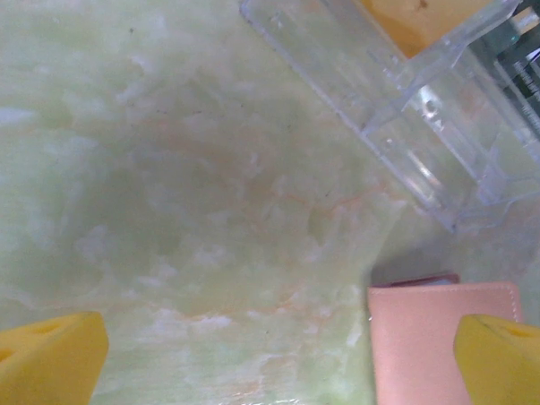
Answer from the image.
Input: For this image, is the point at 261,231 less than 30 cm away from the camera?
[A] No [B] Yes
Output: B
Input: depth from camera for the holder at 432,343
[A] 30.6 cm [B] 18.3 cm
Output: B
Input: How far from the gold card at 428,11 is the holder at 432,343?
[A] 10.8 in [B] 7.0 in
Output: B
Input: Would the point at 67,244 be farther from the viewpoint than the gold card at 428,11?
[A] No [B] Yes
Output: A
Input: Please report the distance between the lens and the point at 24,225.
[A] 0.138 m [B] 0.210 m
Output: A
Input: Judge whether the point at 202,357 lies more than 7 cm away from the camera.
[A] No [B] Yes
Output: B
